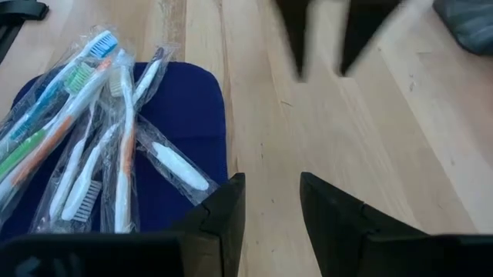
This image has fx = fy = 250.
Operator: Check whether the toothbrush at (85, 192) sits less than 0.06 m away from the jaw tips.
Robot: No.
